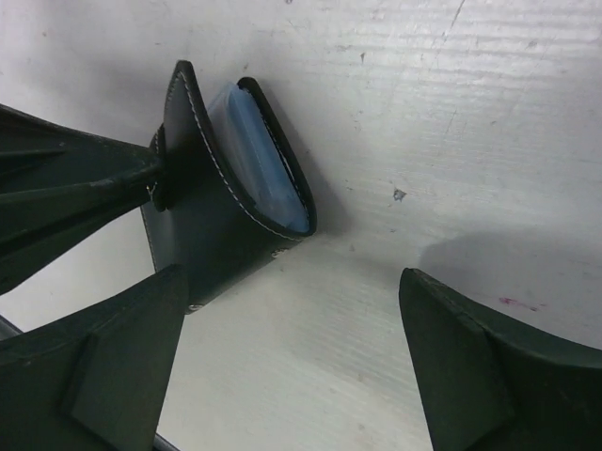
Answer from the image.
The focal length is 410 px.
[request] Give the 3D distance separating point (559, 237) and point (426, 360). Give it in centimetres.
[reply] About 5.9cm
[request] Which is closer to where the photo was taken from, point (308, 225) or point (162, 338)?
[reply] Point (162, 338)
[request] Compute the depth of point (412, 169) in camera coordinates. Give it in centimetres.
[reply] About 14.8cm
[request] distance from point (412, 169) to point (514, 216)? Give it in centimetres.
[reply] About 3.7cm
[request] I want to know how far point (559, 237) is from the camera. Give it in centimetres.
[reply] About 12.9cm
